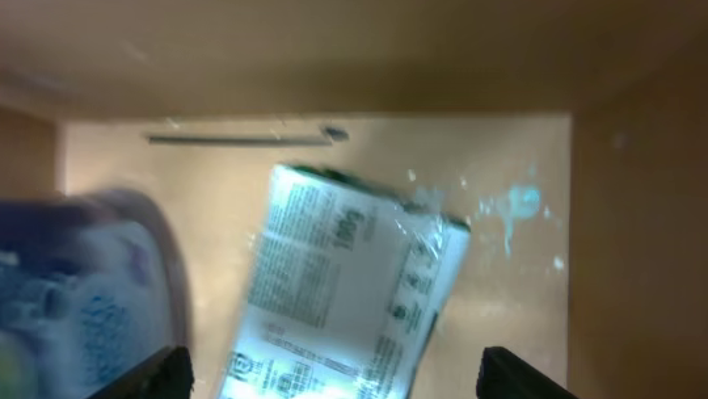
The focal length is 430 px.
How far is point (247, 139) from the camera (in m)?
0.147
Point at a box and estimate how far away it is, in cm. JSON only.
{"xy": [359, 257], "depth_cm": 11.2}
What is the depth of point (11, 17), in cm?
7.5
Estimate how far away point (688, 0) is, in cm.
6.5
